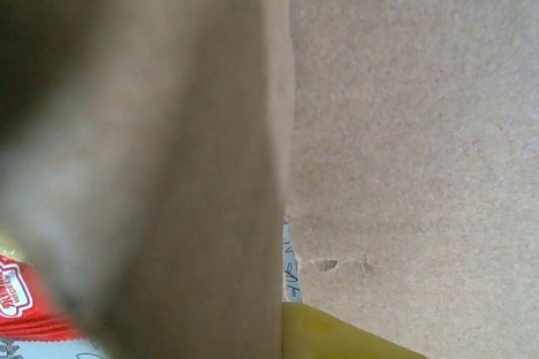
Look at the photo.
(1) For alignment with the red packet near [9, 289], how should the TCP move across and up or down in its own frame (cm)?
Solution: Move the gripper 8.9 cm left and 3.3 cm down.
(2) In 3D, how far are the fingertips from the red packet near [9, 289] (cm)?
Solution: 10.6 cm away.
